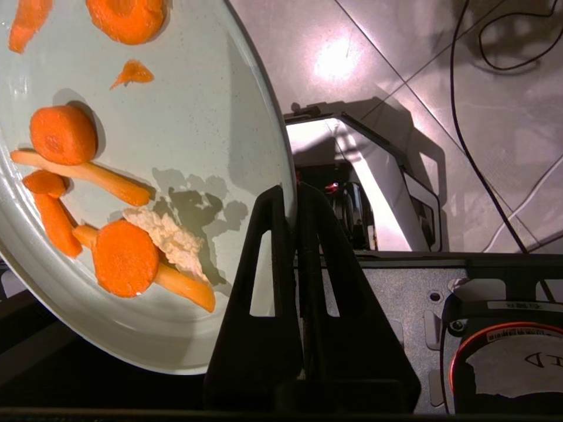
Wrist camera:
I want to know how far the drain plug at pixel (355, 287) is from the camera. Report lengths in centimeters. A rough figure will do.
can't see any drain plug
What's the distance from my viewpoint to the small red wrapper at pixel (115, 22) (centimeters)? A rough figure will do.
no small red wrapper in this image
